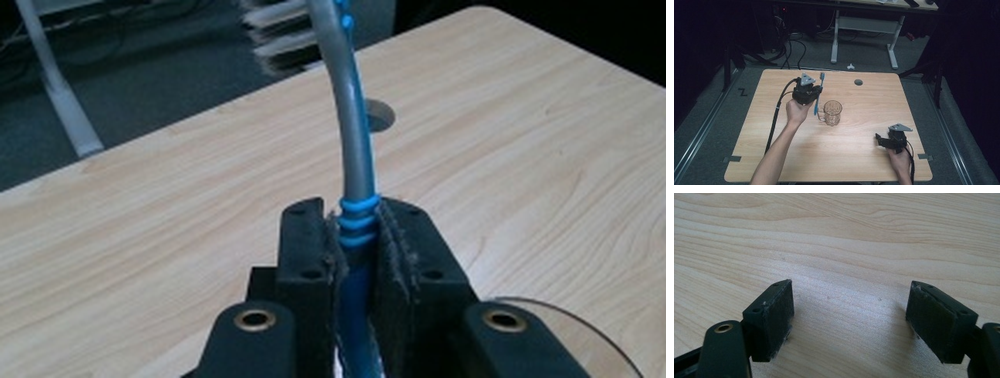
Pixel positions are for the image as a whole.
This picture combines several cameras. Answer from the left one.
Between the toothbrush handle at [361, 224] and the spot at pixel [325, 126], the greater distance from the camera belongs to the spot at pixel [325, 126].
Given the spot at pixel [3, 272] and the spot at pixel [235, 337], the farther one from the lens is the spot at pixel [3, 272].
Of the spot at pixel [354, 214] and the spot at pixel [86, 17], the one farther from the camera is the spot at pixel [86, 17].
In camera coordinates, the spot at pixel [357, 7] has a depth of 79.3 inches.
The segment joining the spot at pixel [3, 272] and the toothbrush handle at [361, 224] has a length of 11.9 inches.
The spot at pixel [28, 159] has a depth from the camera of 52.1 inches.
A straight line from the spot at pixel [354, 214] to the spot at pixel [235, 337] would be 1.5 inches long.
